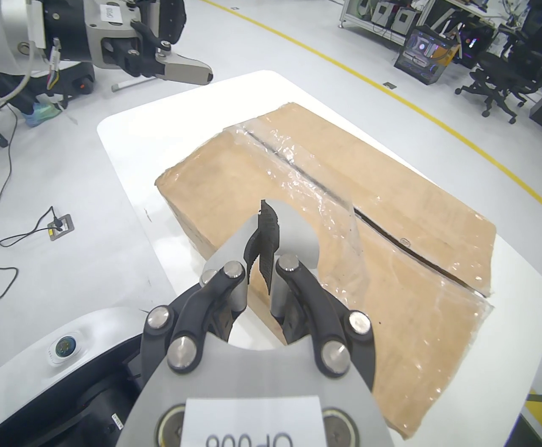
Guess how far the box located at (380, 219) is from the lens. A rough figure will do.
It's roughly 201 mm from the lens.
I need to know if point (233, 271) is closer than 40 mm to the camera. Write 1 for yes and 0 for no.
0
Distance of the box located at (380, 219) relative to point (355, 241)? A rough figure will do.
My estimate is 39 mm.
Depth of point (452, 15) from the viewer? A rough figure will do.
Roughly 1766 mm from the viewpoint.
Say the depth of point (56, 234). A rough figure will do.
Its depth is about 953 mm.
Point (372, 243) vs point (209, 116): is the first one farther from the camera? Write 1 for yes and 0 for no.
0
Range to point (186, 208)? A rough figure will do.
206 mm, roughly.
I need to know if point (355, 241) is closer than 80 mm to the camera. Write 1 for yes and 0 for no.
0
